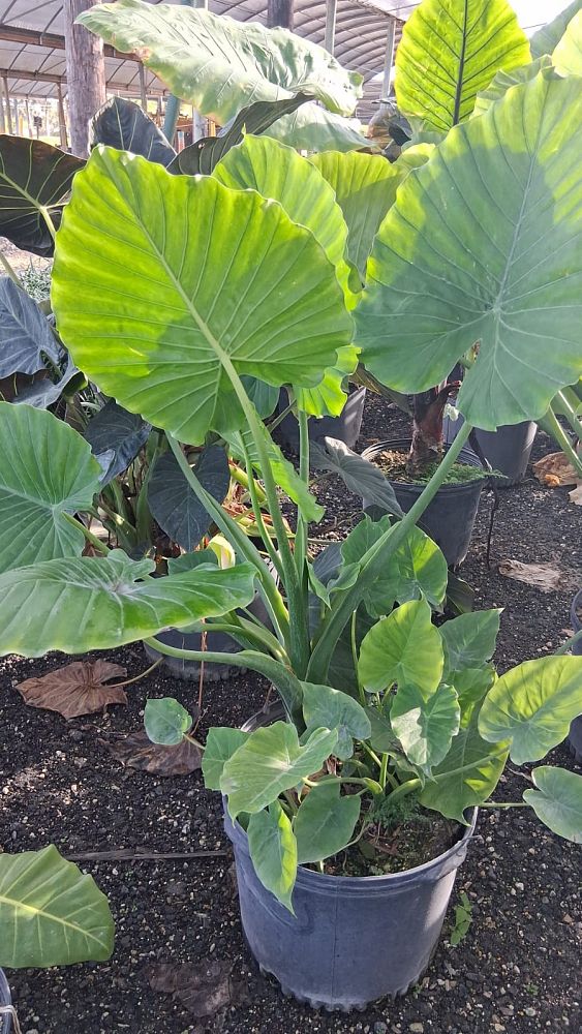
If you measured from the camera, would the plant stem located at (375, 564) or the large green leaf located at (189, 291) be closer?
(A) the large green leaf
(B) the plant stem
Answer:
(A)
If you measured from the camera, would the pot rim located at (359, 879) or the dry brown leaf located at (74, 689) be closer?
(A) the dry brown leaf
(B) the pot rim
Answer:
(B)
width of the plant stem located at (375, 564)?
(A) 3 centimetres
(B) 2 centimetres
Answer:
(A)
